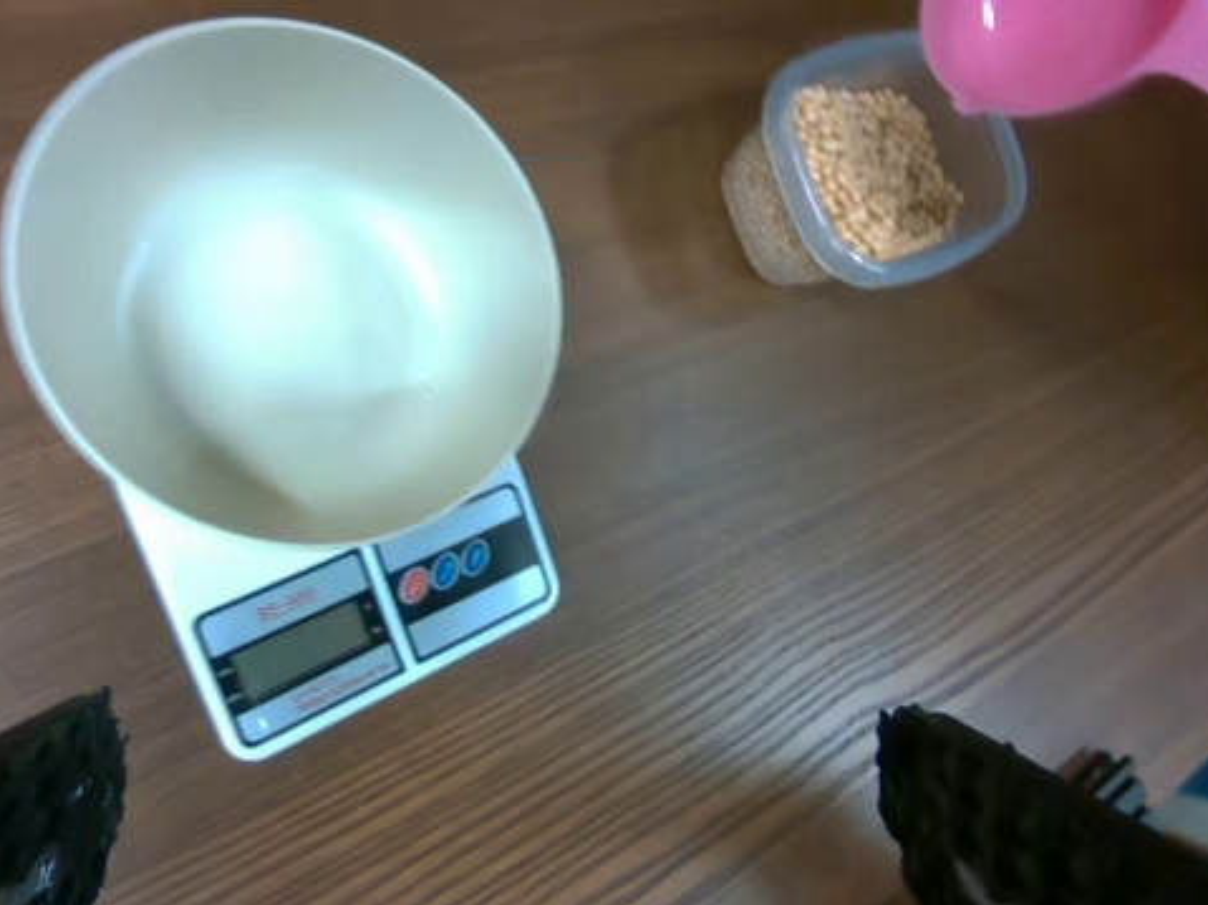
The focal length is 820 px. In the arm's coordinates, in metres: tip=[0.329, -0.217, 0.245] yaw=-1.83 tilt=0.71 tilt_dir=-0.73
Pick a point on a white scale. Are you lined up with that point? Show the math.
White scale: pixel (313, 628)
Going straight down, the gripper lands at: (290, 635)
Error right in the picture ≈ 0.009 m
Error up in the picture ≈ 0.002 m
Picture right, in the arm's axes = (cos(yaw), sin(yaw)) = (cos(-1.83), sin(-1.83)) = (-0.256, -0.967)
Picture up, in the arm's axes = (-sin(yaw), cos(yaw)) = (0.967, -0.256)
Move = error right × picture right + error up × picture up = 0.009 × (-0.256, -0.967) + 0.002 × (0.967, -0.256) = (0.000, -0.009) m
Goal = tip + move = (0.329, -0.217) + (0.000, -0.009) = (0.329, -0.226) m
Distance to move = √(0.000² + (-0.009)²) = 0.009 m
Lined up (within 0.02 m)? 0.009 < 0.02, so yes
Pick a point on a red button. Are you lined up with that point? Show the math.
Red button: pixel (414, 581)
Going straight down, the gripper lands at: (290, 635)
Error right in the picture ≈ 0.048 m
Error up in the picture ≈ 0.022 m
Picture right, in the arm's axes = (cos(yaw), sin(yaw)) = (cos(-1.83), sin(-1.83)) = (-0.256, -0.967)
Picture up, in the arm's axes = (-sin(yaw), cos(yaw)) = (0.967, -0.256)
Move = error right × picture right + error up × picture up = 0.048 × (-0.256, -0.967) + 0.022 × (0.967, -0.256) = (0.009, -0.052) m
Goal = tip + move = (0.329, -0.217) + (0.009, -0.052) = (0.338, -0.269) m
Distance to move = √(0.009² + (-0.052)²) = 0.053 m
Lined up (within 0.02 m)? 0.053 ≥ 0.02, so no
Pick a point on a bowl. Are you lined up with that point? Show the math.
Bowl: pixel (281, 263)
Going straight down, the gripper lands at: (290, 635)
Error right in the picture ≈ -0.014 m
Error up in the picture ≈ 0.140 m
Picture right, in the arm's axes = (cos(yaw), sin(yaw)) = (cos(-1.83), sin(-1.83)) = (-0.256, -0.967)
Picture up, in the arm's axes = (-sin(yaw), cos(yaw)) = (0.967, -0.256)
Move = error right × picture right + error up × picture up = -0.014 × (-0.256, -0.967) + 0.140 × (0.967, -0.256) = (0.139, -0.022) m
Goal = tip + move = (0.329, -0.217) + (0.139, -0.022) = (0.468, -0.239) m
Distance to move = √(0.139² + (-0.022)²) = 0.141 m
Lined up (within 0.02 m)? 0.141 ≥ 0.02, so no
